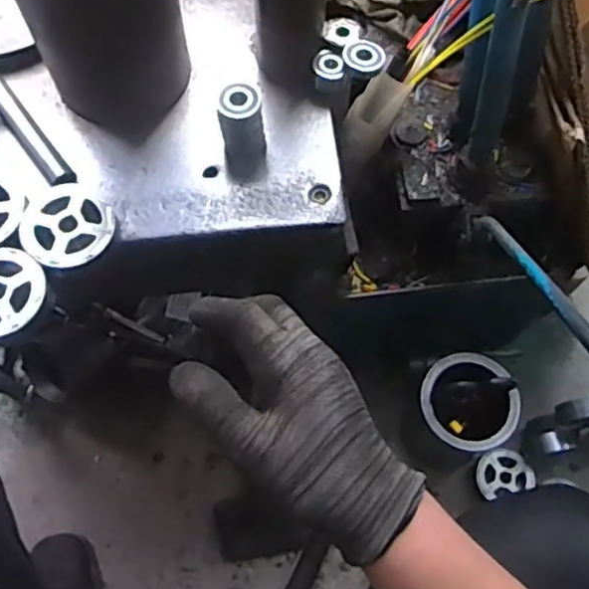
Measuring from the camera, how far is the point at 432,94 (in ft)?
2.541

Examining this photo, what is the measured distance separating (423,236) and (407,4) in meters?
0.269

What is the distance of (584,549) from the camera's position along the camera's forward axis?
434mm

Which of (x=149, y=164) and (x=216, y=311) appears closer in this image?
(x=216, y=311)

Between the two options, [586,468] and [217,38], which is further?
[586,468]

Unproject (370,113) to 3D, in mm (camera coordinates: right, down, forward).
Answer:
(80, -189, 696)

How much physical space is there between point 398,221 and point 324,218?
0.666 ft

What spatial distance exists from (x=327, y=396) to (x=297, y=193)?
29.3 cm

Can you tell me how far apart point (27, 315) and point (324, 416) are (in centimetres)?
30.1

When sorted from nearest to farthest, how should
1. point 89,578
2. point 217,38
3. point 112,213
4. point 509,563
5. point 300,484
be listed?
point 300,484, point 509,563, point 112,213, point 217,38, point 89,578

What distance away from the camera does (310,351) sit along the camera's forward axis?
373 mm

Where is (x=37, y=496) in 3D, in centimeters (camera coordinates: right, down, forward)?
(-36.0, 28.3, 94.8)

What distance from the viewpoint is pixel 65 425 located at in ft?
3.226

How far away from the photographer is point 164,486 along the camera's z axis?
0.956 m

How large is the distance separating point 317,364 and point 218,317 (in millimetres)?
64

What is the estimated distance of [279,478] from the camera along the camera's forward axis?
34.7 centimetres

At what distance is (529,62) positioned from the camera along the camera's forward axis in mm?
664

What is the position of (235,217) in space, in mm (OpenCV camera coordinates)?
(-53, -70, 604)

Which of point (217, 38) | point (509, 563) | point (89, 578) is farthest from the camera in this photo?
point (89, 578)

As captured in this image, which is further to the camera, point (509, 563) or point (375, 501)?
point (509, 563)

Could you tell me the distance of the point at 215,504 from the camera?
37.06 inches

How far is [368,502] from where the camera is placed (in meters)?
0.353

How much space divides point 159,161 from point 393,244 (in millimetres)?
295
